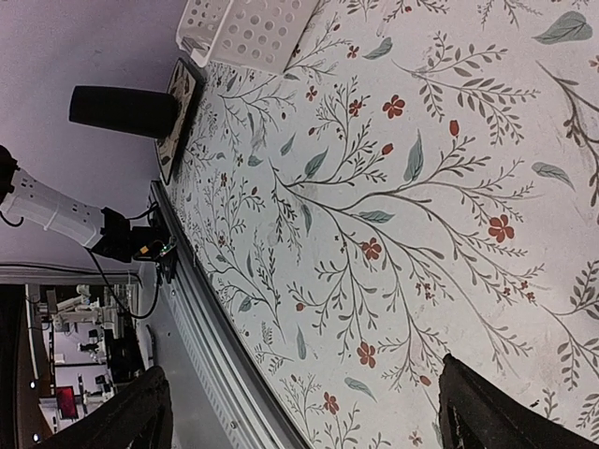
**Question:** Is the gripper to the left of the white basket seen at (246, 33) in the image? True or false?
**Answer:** False.

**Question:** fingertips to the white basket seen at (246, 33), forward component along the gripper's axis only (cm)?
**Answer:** Around 23.8cm.

